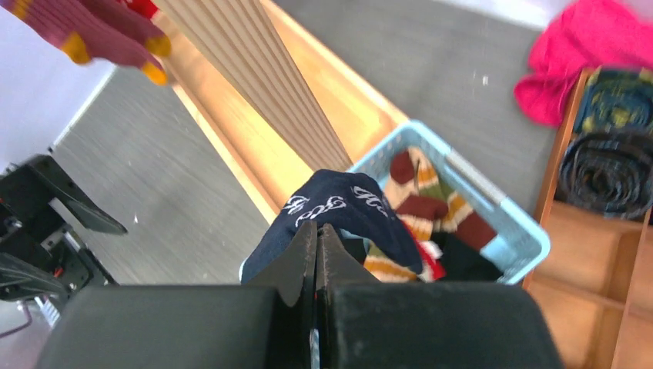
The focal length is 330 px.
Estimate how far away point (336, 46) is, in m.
0.58
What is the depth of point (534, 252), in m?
0.34
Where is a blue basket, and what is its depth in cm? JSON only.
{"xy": [517, 249], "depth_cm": 38.7}
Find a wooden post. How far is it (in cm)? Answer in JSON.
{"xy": [227, 27], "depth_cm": 19.9}
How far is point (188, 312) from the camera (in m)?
0.03
